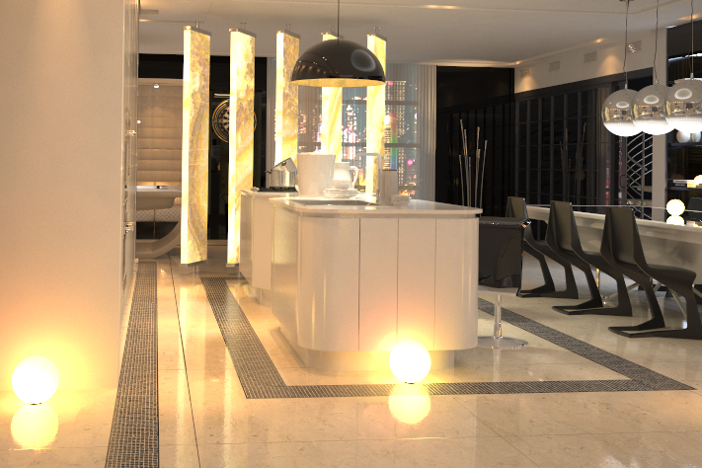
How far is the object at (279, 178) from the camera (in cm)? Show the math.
Edges: (266, 179), (297, 180)
True size ≈ 26.7 cm
Size in pixels = √((297 - 266)² + (180 - 179)²) = 31 px
Focal length ≈ 880 px
Distance from the camera = focal length × true size / size in pixels = 880 × 26.7 / 31 = 757.9 cm
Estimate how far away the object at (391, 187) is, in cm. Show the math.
Edges: (387, 169), (390, 204)
True size ≈ 20.3 cm
Size in pixels = √((390 - 387)² + (204 - 169)²) = 35 px
Distance from the camera = focal length × true size / size in pixels = 880 × 20.3 / 35 = 510.4 cm
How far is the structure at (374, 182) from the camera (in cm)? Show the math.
Edges: (370, 152), (369, 201)
True size ≈ 29.9 cm
Size in pixels = √((370 - 369)² + (201 - 152)²) = 49 px
Distance from the camera = focal length × true size / size in pixels = 880 × 29.9 / 49 = 537.0 cm
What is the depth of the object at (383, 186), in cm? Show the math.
Edges: (385, 169), (384, 204)
True size ≈ 20.9 cm
Size in pixels = √((385 - 384)² + (204 - 169)²) = 35 px
Distance from the camera = focal length × true size / size in pixels = 880 × 20.9 / 35 = 525.5 cm
